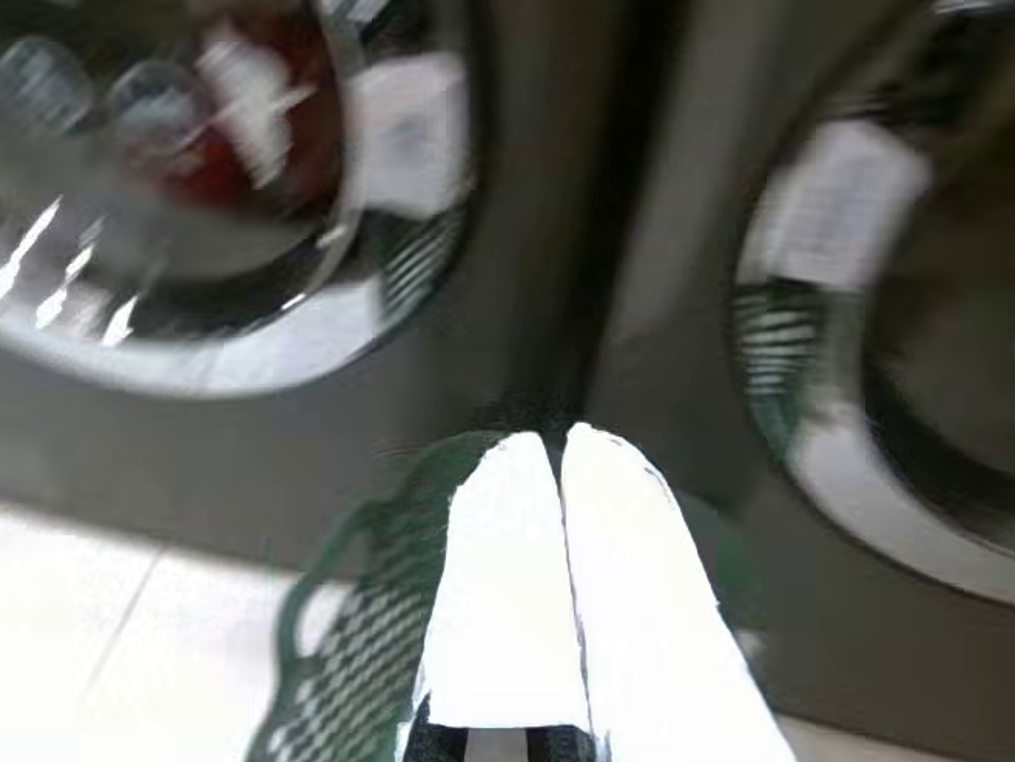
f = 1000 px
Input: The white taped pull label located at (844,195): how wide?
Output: Around 7.1 centimetres
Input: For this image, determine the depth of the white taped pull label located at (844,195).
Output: Around 51.7 centimetres
